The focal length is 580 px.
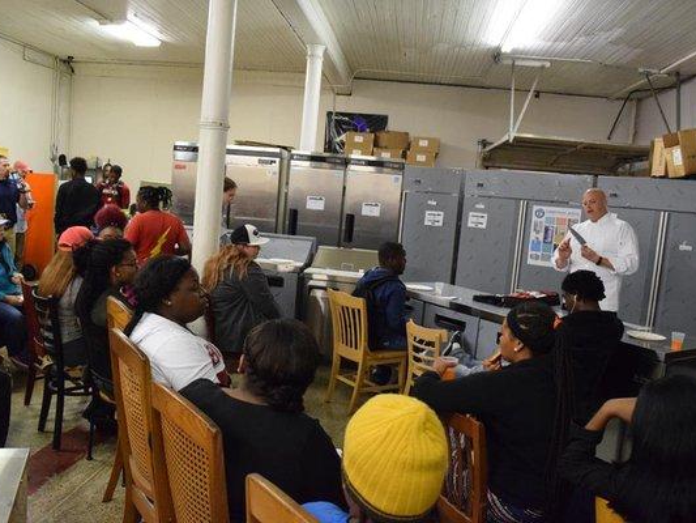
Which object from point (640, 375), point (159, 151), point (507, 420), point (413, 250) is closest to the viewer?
point (507, 420)

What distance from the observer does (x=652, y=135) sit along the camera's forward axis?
28.8 ft

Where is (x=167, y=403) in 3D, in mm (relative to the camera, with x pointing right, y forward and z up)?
(-457, 1448, -359)

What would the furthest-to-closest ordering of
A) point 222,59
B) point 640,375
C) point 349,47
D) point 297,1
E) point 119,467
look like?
point 349,47
point 297,1
point 222,59
point 640,375
point 119,467

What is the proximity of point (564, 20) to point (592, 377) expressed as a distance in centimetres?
441

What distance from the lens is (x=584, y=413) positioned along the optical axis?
2.82 meters

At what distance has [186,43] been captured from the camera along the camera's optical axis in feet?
27.4

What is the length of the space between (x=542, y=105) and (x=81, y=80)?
7972 millimetres

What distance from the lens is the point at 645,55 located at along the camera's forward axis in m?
7.00

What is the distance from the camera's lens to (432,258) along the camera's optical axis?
648cm

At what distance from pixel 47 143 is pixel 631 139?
972cm

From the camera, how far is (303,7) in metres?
5.61

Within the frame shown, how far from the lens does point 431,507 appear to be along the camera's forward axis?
109cm

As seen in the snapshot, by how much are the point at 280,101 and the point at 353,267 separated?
16.4 feet

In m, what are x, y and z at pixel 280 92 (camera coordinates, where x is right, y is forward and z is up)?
(-1.16, 9.78, 2.88)

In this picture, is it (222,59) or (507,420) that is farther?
(222,59)

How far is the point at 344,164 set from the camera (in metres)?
6.74

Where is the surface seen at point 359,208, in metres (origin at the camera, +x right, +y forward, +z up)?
(0.14, 6.78, 0.62)

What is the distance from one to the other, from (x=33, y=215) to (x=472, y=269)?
5766mm

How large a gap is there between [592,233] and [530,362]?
286 cm

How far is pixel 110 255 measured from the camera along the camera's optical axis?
3.09m

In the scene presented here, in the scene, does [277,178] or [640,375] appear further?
[277,178]

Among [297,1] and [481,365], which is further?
[297,1]
